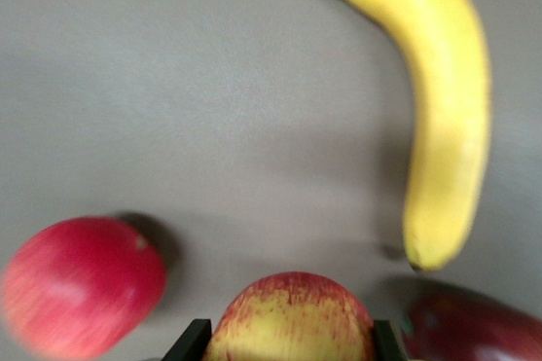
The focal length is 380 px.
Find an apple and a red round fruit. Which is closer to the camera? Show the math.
Apple: pixel (283, 353), depth ≈ 12.5 cm
Red round fruit: pixel (83, 284), depth ≈ 18.5 cm
Comparison: 12.5 < 18.5
Answer: apple
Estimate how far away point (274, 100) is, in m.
0.227
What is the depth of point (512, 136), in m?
0.229
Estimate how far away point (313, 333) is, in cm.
13.0
